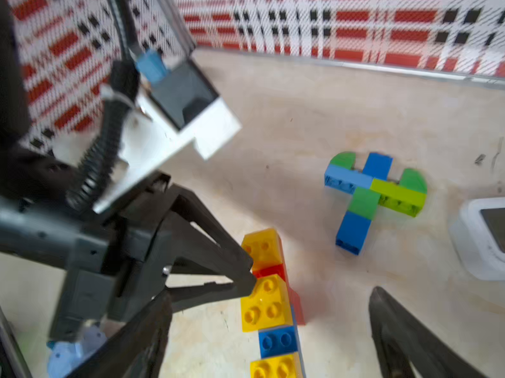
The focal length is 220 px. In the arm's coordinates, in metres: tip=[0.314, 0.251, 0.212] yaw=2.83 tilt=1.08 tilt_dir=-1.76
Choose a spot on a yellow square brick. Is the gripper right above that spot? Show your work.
Yellow square brick: at (262, 245)
Spot straight below the gripper: (288, 319)
Error right in the image ≈ -0.023 m
Error up in the image ≈ 0.056 m
Image right, in the arm's axes = (cos(yaw), sin(yaw)) = (cos(2.83), sin(2.83)) = (-0.952, 0.307)
Image up, in the arm's axes = (-sin(yaw), cos(yaw)) = (-0.307, -0.952)
Move = error right * image right + error up * image up = -0.023 * (-0.952, 0.307) + 0.056 * (-0.307, -0.952) = (0.005, -0.060) m
Target = tip + move = (0.314, 0.251) + (0.005, -0.060) = (0.319, 0.191) m
Length of the move = sqrt(0.005^2 + (-0.060)^2) = 0.060 m
Lined up (within 0.02 m)? 0.060 >= 0.02, so no
